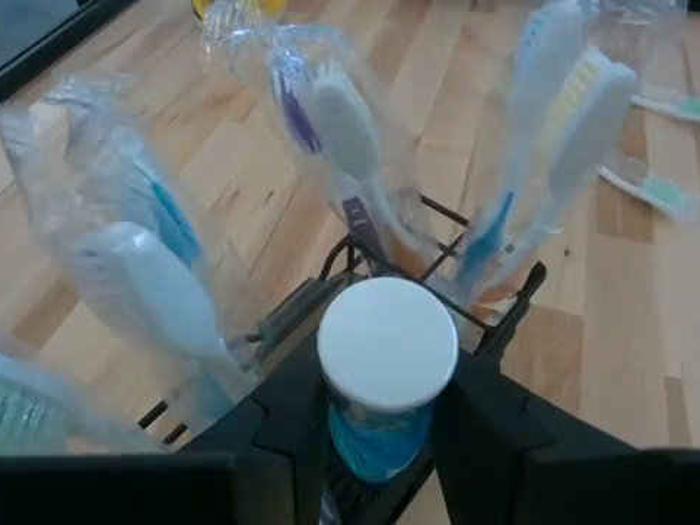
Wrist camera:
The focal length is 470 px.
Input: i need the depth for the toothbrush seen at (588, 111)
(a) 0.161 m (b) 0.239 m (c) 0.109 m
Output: c
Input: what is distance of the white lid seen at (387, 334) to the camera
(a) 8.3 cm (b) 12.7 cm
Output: a
